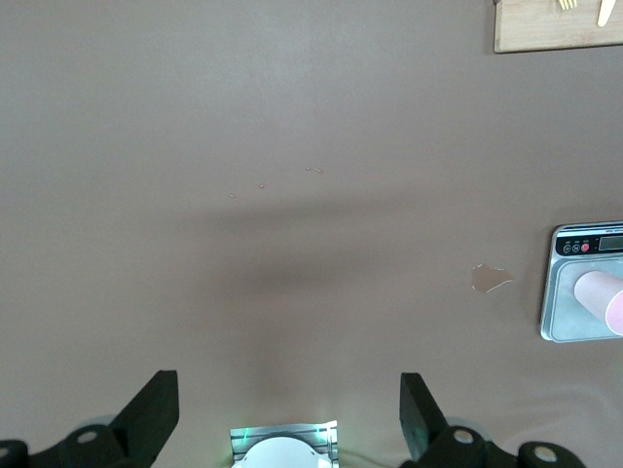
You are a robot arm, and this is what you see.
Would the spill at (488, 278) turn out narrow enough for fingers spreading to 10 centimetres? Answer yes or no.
yes
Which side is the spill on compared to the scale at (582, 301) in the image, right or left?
left
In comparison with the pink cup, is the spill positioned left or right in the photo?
left
